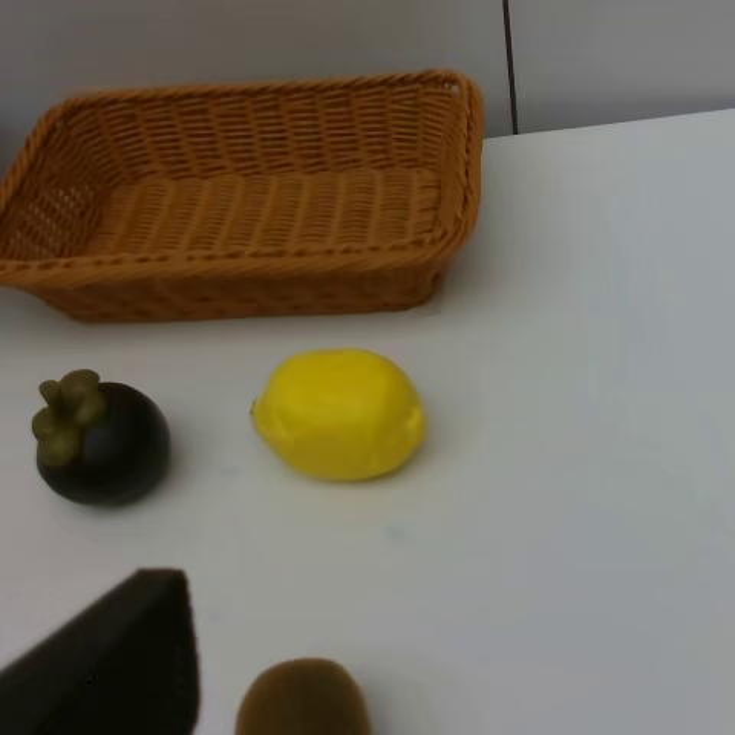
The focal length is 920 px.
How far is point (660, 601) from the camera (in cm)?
41.2
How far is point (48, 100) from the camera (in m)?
0.672
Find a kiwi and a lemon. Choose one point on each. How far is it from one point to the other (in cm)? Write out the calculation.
Kiwi: pixel (305, 699), depth ≈ 34.6 cm
Lemon: pixel (339, 415), depth ≈ 43.5 cm
Offset across the image ≈ 10.1 cm
Depth offset = 43.5 - 34.6 = 8.9 cm
Distance = √(offset across the image² + depth offset²) = √(10.1² + 8.9²) = 13.5 cm
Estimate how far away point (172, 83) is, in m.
0.663
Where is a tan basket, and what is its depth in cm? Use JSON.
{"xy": [245, 293], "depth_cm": 52.3}
